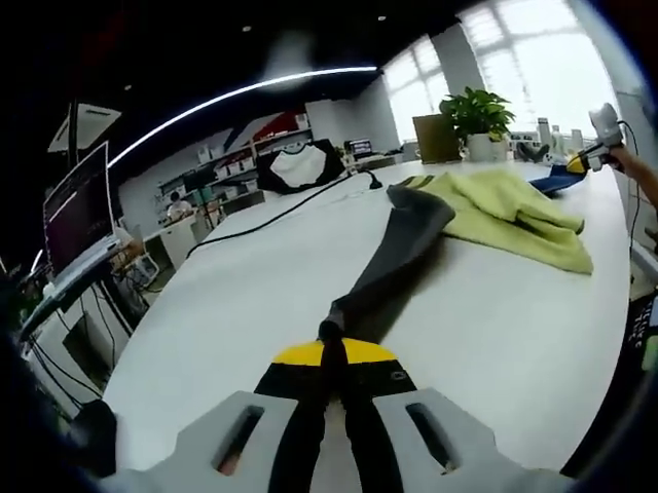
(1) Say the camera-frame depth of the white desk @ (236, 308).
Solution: 19.4 cm
